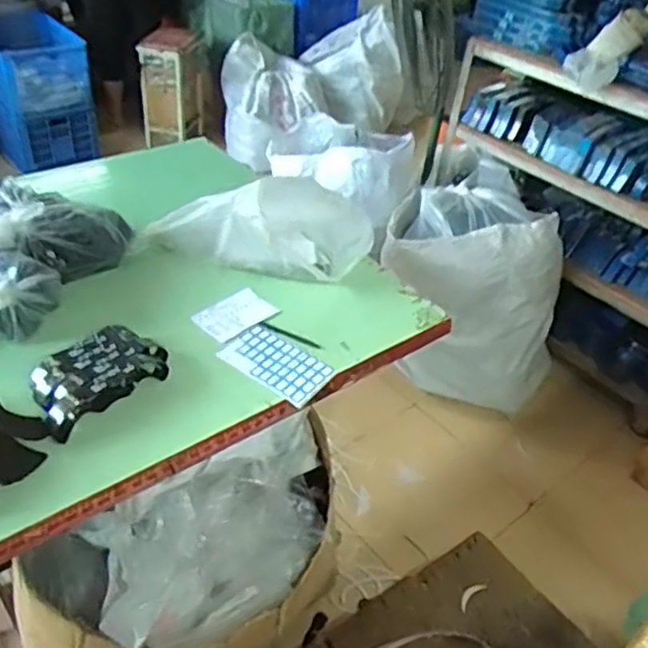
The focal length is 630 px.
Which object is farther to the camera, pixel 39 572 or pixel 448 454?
pixel 448 454

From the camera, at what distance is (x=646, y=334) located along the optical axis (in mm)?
2108

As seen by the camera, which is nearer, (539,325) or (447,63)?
(539,325)

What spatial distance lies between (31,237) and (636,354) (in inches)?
74.26

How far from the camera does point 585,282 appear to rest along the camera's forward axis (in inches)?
82.74

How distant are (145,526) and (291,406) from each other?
0.31m

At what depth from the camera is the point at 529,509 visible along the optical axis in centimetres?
189.8

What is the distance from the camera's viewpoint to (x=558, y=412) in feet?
7.13

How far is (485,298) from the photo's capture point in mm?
2008

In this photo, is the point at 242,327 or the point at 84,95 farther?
the point at 84,95

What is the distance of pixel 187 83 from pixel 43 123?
61.3cm

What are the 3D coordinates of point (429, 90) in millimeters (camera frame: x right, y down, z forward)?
(434, -965, 2615)

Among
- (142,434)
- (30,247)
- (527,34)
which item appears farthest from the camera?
(527,34)

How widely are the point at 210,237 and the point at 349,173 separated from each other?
3.117 ft

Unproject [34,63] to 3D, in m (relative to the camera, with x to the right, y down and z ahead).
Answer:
(-0.946, -0.849, 2.069)

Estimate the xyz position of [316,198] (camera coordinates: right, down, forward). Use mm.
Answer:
(-17, -280, 1407)

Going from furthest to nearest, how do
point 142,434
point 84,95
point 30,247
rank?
1. point 84,95
2. point 30,247
3. point 142,434

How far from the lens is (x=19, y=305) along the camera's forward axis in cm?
104.4

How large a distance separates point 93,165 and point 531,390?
163.2cm

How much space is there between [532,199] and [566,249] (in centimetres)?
30.7

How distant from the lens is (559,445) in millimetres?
2065

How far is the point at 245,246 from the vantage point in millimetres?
1389

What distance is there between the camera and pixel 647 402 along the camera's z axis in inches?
84.77
